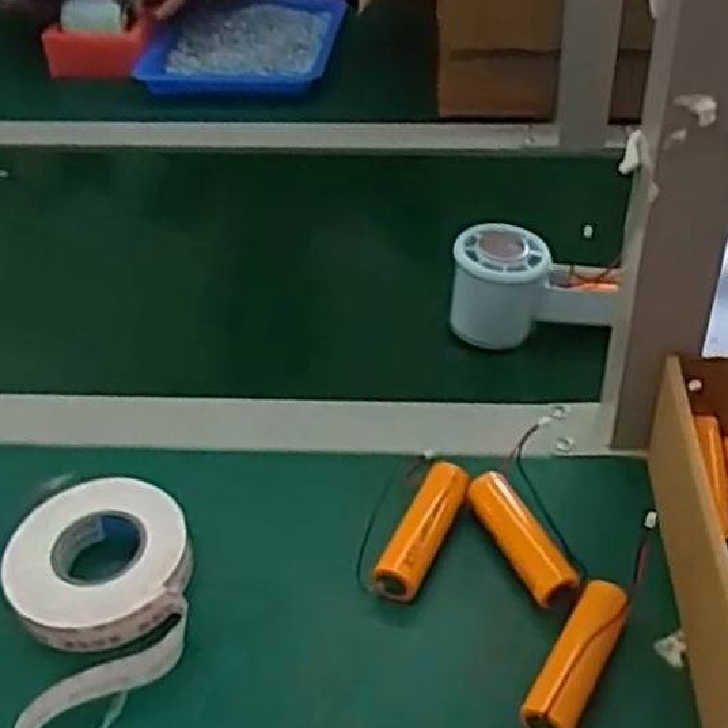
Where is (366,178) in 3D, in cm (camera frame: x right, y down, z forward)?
(0.3, -20.6, 103.3)

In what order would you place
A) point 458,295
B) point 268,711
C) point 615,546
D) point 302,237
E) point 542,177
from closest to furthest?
point 268,711
point 615,546
point 458,295
point 542,177
point 302,237

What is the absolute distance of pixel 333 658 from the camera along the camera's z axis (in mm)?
422

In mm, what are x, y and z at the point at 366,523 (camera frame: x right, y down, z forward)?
(1, 80, 470)

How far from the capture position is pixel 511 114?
30.69 inches

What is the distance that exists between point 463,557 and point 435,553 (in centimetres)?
1.6

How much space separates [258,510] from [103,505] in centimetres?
7.5

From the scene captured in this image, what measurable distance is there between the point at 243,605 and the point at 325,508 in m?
0.064

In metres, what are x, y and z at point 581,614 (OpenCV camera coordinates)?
(0.095, 0.108, 0.404)

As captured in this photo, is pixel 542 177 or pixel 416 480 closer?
pixel 416 480

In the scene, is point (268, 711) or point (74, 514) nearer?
point (268, 711)

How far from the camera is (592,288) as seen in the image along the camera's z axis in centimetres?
56.0

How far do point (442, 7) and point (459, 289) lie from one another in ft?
0.982

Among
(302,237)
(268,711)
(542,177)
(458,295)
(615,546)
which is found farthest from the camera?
(302,237)

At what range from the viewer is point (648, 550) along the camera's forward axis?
1.433 ft

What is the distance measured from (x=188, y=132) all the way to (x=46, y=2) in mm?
213

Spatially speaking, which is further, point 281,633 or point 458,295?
point 458,295

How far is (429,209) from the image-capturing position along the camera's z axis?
3.320 feet

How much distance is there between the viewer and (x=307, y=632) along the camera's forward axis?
0.432 meters

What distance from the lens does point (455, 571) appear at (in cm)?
44.7

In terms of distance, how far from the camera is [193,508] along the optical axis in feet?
1.578

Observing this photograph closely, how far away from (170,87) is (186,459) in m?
0.456

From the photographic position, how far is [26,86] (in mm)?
888
